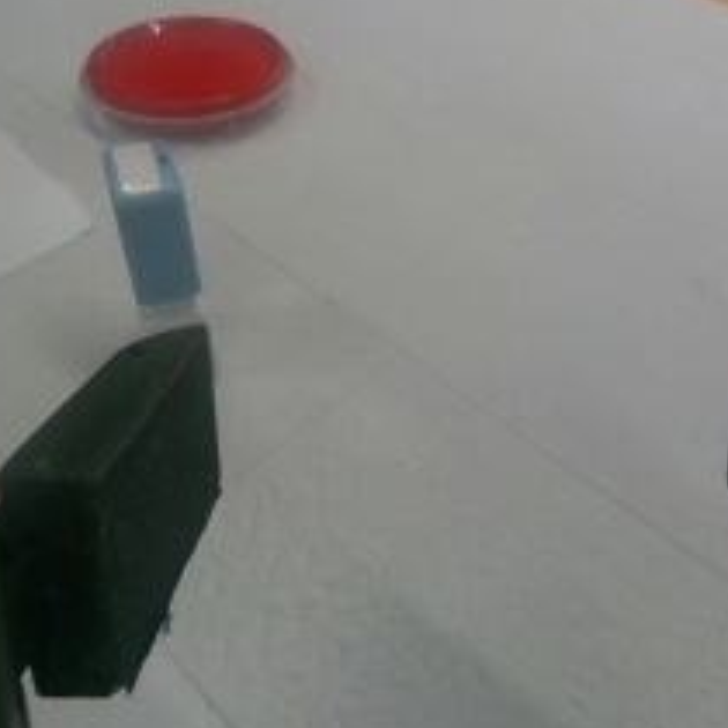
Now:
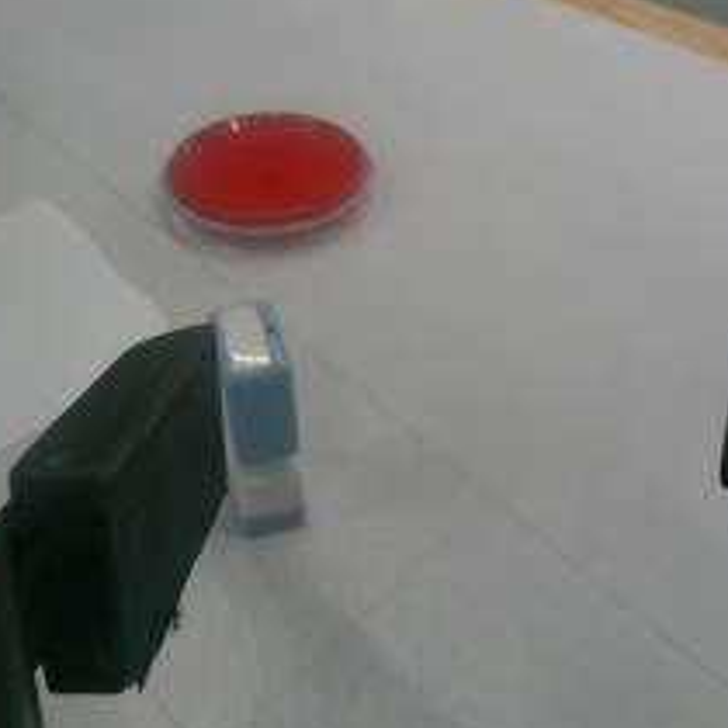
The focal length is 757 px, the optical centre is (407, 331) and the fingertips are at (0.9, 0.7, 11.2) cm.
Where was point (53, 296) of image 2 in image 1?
out of view
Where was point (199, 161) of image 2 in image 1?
[117, 58]
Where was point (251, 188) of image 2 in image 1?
[168, 82]
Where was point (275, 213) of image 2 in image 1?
[192, 103]
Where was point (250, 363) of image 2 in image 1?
[141, 191]
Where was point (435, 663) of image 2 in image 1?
[338, 492]
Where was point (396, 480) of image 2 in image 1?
[307, 338]
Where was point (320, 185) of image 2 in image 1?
[239, 79]
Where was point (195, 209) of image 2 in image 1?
[112, 102]
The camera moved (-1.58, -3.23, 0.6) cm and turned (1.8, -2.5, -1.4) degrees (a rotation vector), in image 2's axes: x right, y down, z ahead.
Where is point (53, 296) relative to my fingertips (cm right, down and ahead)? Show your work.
Same point in image 1: out of view, so can't triangulate
Estimated depth ≈ 25.5 cm
Right of the camera = (x - centre x) × depth / focal length = (53 - 407) × 25.5 / 757 = -11.9 cm
Down from the camera = (y - centre y) × depth / focal length = (296 - 331) × 25.5 / 757 = -1.2 cm
From the fingertips = (right, down, depth) - fingertips = (-11.9, -1.2, 25.5) - (0.9, 0.7, 11.2) = (-12.8, -1.9, 14.3) cm
Between the fingers? no
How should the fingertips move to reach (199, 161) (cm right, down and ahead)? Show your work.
Same point in image 1: (117, 58)
Lens distortion: small
With the camera's turn undone = (117, 58) rotated by (-1.8, 2.5, 1.4) degrees = (163, 82)
Disparity in y = 82 - 161 = -79 px
Pixels from centre = 82 - 331 = -249 px
Depth = (focal length × move down - pixels from centre × move ahead) / disparity = (757 × (-3.23) - (-249) × 0.6) / (-79) = (-2445.11 - (-149.4)) / (-79) = -2295.71 / (-79) = 29.1 cm
Right of the camera = (x - centre x) × depth / focal length = (199 - 407) × 29.1 / 757 = -8.0 cm
Down from the camera = (y - centre y) × depth / focal length = (161 - 331) × 29.1 / 757 = -6.5 cm
From the fingertips = (right, down, depth) - fingertips = (-8.0, -6.5, 29.1) - (0.9, 0.7, 11.2) = (-8.9, -7.2, 17.9) cm
Between the fingers? no
